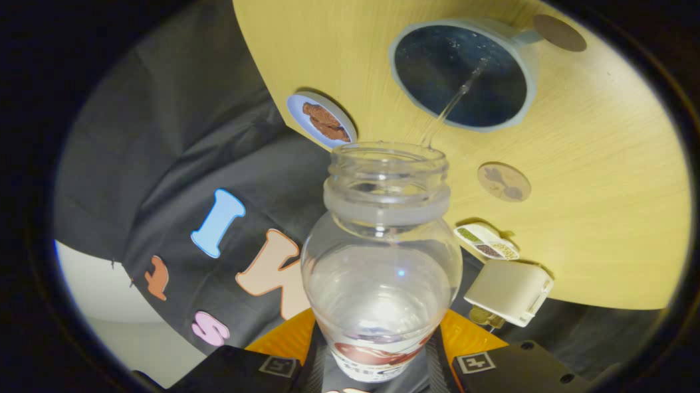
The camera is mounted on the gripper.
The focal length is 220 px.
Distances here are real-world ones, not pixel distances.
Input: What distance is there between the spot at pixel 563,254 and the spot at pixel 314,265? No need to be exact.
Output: 51 cm
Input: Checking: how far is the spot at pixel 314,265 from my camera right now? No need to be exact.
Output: 8 cm
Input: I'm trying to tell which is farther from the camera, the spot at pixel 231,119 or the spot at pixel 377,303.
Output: The spot at pixel 231,119
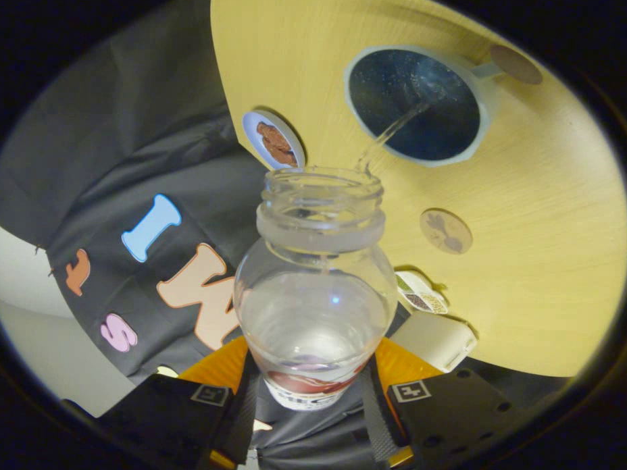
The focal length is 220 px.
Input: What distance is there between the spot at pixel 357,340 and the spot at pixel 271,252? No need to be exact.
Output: 5 cm
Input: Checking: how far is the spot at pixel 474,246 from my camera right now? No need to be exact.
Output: 26 cm
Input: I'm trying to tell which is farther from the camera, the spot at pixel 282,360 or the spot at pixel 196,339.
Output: The spot at pixel 196,339
